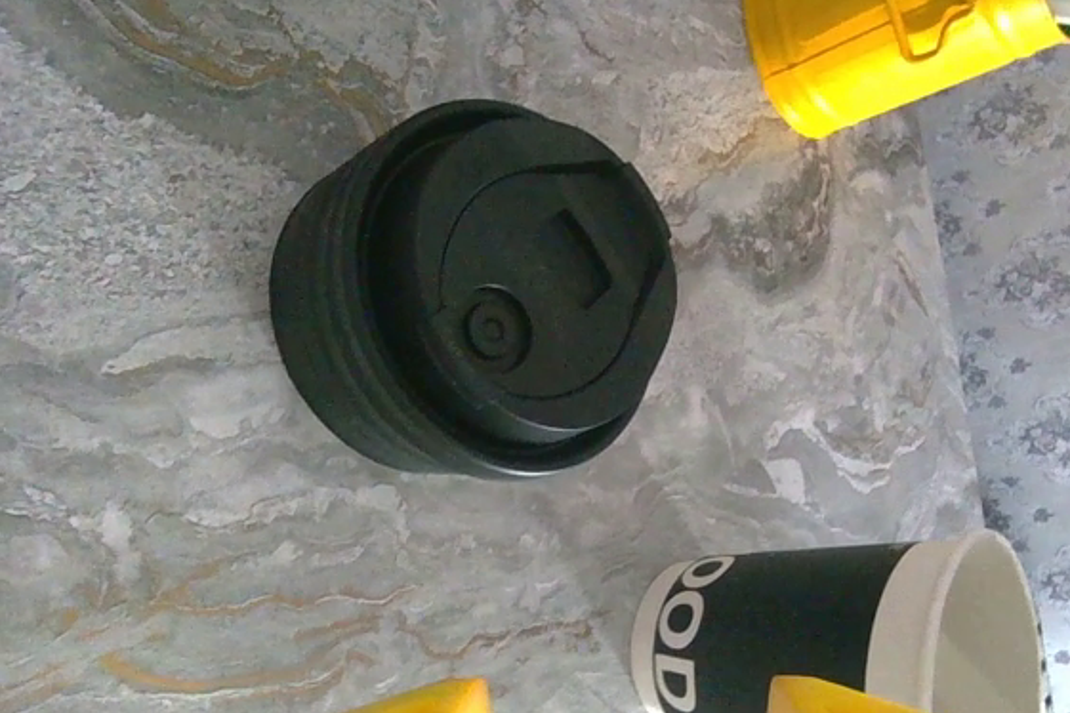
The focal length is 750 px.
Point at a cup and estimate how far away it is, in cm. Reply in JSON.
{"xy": [927, 628], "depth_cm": 18.4}
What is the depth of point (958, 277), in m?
0.562
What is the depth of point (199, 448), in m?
0.169
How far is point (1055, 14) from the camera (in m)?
0.276
